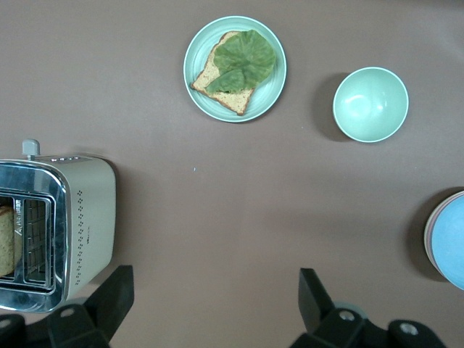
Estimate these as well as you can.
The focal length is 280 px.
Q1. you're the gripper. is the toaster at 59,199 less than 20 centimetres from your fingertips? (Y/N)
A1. N

